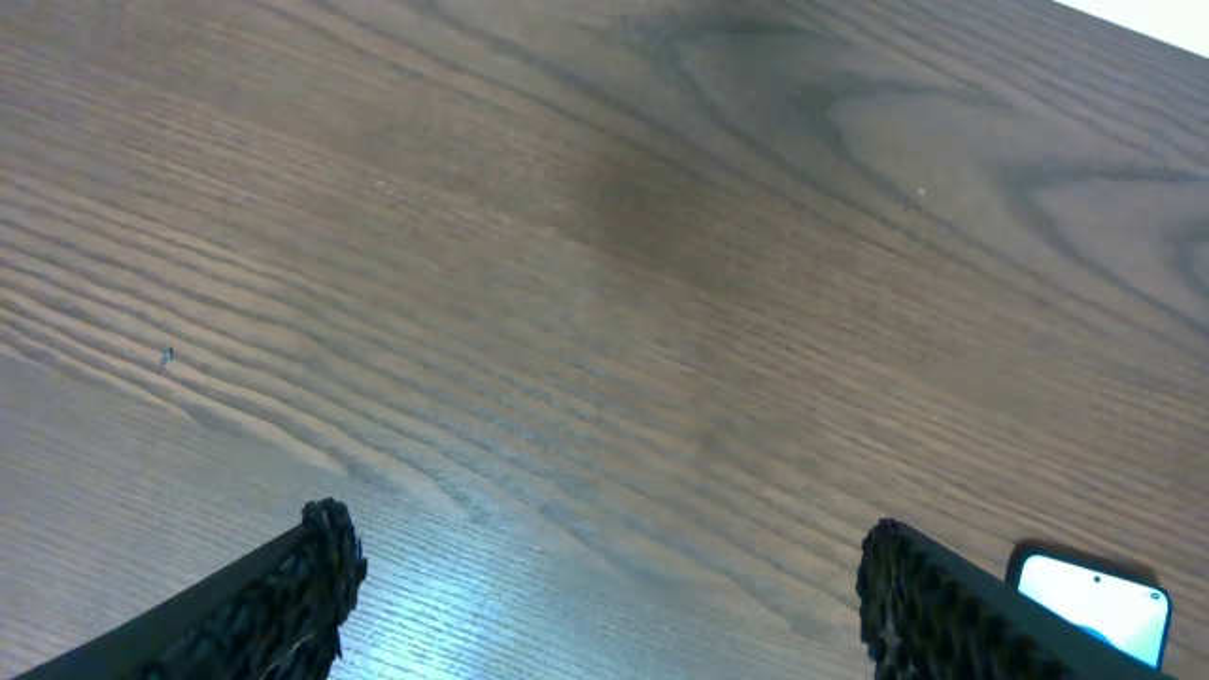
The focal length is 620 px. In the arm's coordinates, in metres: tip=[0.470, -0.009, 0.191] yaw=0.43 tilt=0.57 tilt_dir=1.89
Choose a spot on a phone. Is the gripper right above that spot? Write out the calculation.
Phone: pixel (1092, 595)
Going straight down, the gripper lands at: (576, 459)
Error right in the image ~ 0.243 m
Error up in the image ~ -0.062 m
Image right, in the arm's axes = (cos(yaw), sin(yaw)) = (cos(0.43), sin(0.43)) = (0.909, 0.417)
Image up, in the arm's axes = (-sin(yaw), cos(yaw)) = (-0.417, 0.909)
Move = error right * image right + error up * image up = 0.243 * (0.909, 0.417) + (-0.062) * (-0.417, 0.909) = (0.247, 0.045) m
Target = tip + move = (0.470, -0.009) + (0.247, 0.045) = (0.717, 0.036) m
Length of the move = sqrt(0.247**2 + 0.045**2) = 0.251 m
Lined up (within 0.02 m)? 0.251 >= 0.02, so no
